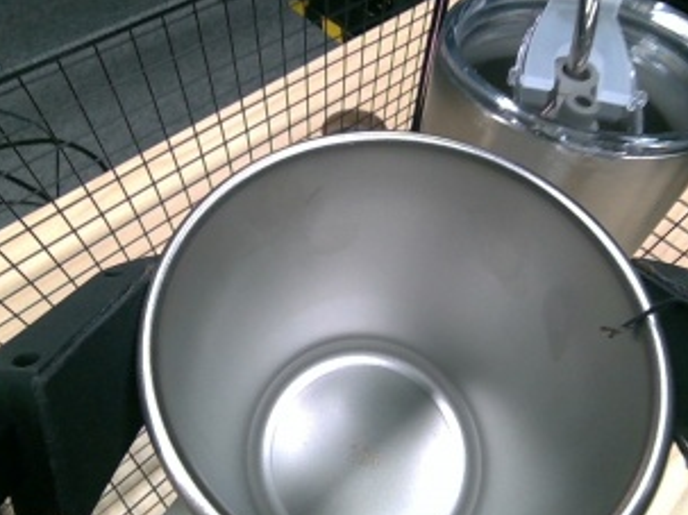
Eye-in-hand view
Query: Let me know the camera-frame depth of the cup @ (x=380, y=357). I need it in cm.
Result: 12.4
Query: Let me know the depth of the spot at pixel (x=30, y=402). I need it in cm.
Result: 5.8
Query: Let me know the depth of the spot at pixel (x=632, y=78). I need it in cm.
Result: 14.4
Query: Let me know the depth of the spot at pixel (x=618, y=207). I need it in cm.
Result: 13.1
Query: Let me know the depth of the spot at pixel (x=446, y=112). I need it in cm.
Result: 14.3
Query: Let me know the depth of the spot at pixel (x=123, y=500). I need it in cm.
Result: 20.3
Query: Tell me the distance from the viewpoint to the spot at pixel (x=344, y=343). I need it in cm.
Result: 12.4
